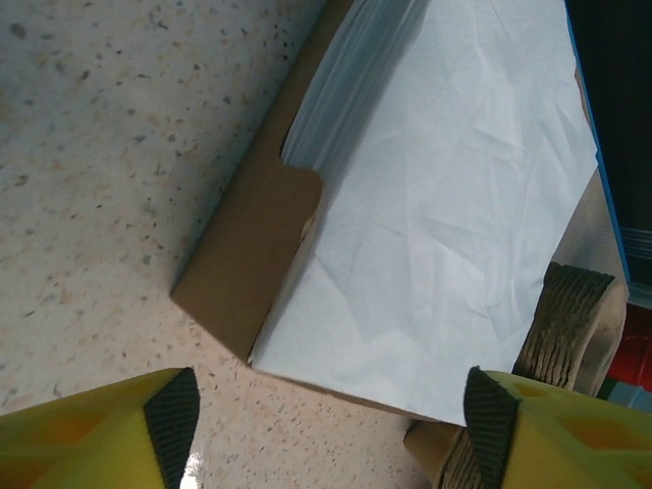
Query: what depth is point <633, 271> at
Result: Estimated at 30.9 in.
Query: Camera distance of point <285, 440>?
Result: About 8.6 in from the camera.
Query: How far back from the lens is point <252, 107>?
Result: It's 6.3 in away.
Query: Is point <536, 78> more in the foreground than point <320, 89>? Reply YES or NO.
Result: NO
